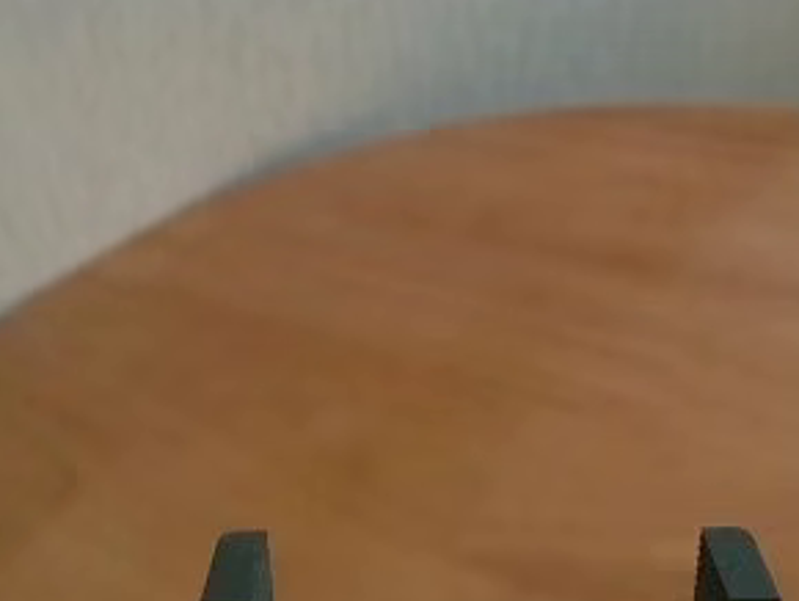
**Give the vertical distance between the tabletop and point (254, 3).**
Approx. 0.081 meters

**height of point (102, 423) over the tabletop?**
Approx. 0.000 meters

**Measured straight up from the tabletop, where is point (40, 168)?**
Approx. 0.054 meters

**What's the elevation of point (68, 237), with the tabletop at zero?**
Approx. 0.016 meters

